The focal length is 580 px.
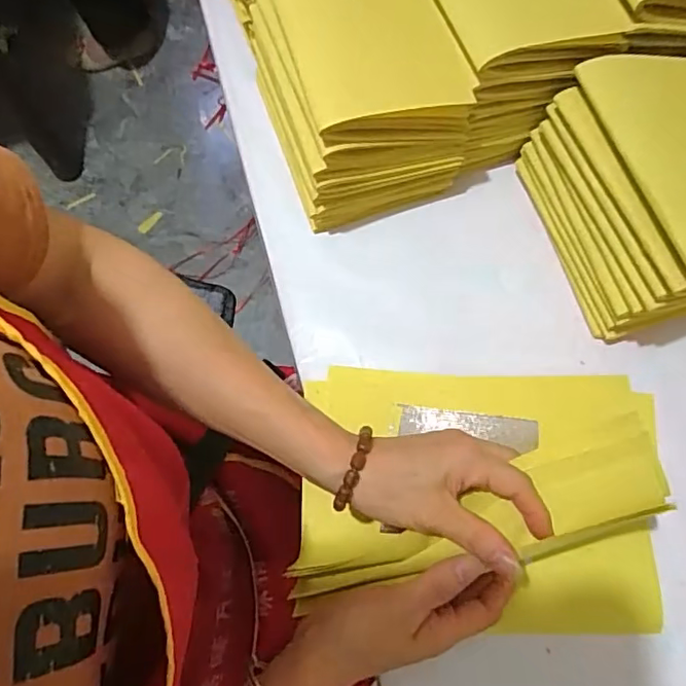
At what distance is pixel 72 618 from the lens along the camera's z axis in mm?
183

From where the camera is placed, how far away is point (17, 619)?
6.69 inches

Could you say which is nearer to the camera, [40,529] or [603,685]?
[40,529]

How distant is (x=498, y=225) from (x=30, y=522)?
1.285 ft

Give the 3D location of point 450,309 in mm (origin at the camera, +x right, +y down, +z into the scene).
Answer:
(83, -26, 447)

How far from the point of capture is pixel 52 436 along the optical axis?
0.625 ft

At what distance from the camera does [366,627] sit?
0.31 meters

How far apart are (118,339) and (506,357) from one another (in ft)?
0.87

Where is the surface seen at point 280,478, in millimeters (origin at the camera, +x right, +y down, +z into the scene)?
(-53, 117, 500)

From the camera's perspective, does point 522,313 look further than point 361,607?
Yes

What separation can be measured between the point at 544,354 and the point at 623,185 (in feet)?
0.41

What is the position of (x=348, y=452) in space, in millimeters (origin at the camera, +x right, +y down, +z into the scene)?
(3, 62, 330)

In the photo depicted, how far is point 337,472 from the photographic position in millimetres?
326

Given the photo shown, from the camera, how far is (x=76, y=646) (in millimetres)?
183

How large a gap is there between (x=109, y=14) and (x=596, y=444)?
2231 millimetres

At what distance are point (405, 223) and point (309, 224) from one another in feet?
0.26

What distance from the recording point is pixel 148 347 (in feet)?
1.06

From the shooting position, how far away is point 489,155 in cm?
46.9

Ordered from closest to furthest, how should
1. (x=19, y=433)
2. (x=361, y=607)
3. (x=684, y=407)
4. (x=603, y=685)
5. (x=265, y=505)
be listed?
(x=19, y=433) < (x=361, y=607) < (x=603, y=685) < (x=684, y=407) < (x=265, y=505)

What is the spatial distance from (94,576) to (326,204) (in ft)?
1.02

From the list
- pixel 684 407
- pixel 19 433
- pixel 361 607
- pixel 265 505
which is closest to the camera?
pixel 19 433

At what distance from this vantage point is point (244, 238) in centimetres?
147.0

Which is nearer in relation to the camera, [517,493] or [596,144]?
[517,493]
